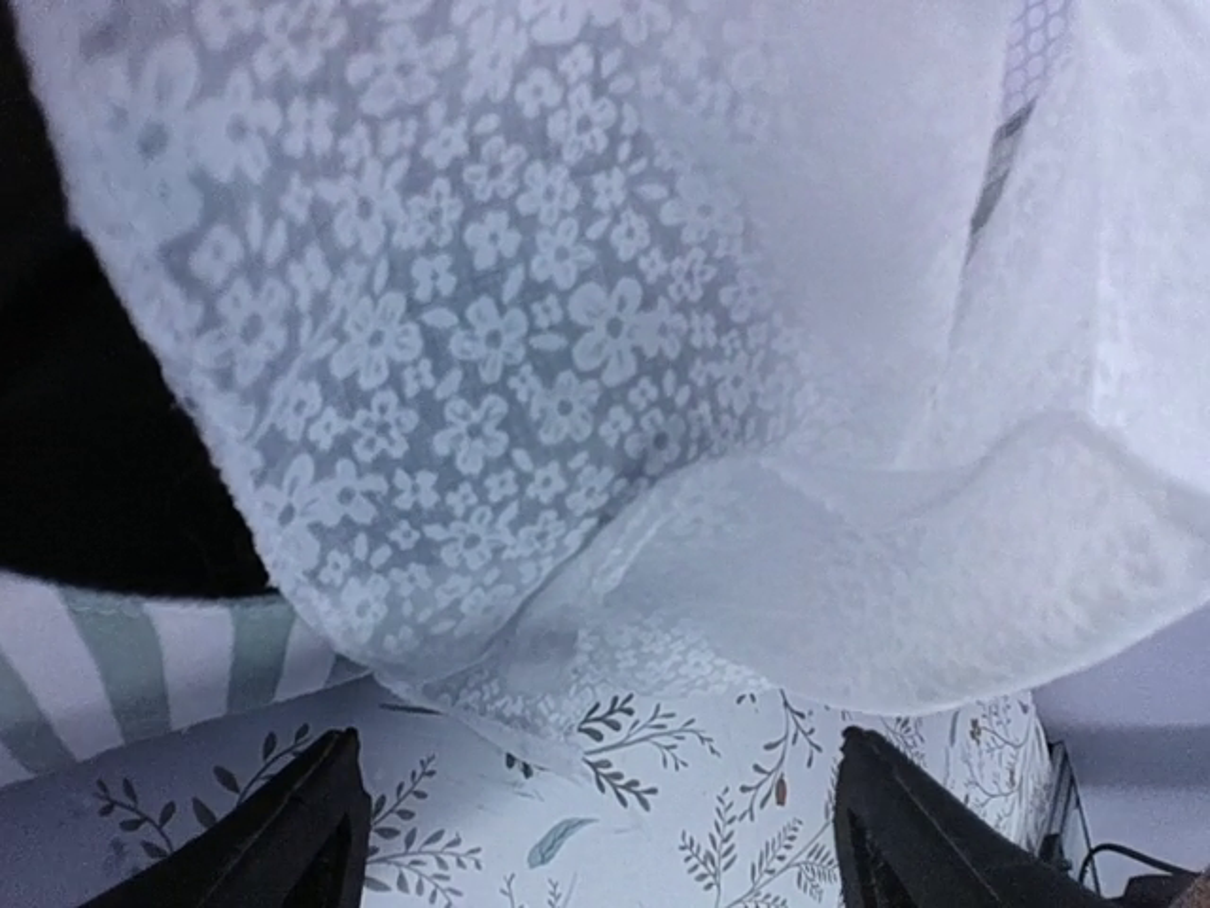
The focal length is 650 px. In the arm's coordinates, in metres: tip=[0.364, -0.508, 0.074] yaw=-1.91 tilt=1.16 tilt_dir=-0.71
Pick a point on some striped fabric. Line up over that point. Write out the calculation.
Striped fabric: pixel (103, 672)
Spot straight below the gripper: (426, 779)
Gap right in the image ≈ -0.074 m
Gap up in the image ≈ 0.002 m
Image right, in the arm's axes = (cos(yaw), sin(yaw)) = (cos(-1.91), sin(-1.91)) = (-0.333, -0.943)
Image up, in the arm's axes = (-sin(yaw), cos(yaw)) = (0.943, -0.333)
Move = gap right * image right + gap up * image up = -0.074 * (-0.333, -0.943) + 0.002 * (0.943, -0.333) = (0.027, 0.069) m
Target = tip + move = (0.364, -0.508) + (0.027, 0.069) = (0.391, -0.439) m
Length of the move = sqrt(0.027^2 + 0.069^2) = 0.074 m
Already lined up (within 0.02 m)? 0.074 >= 0.02, so no
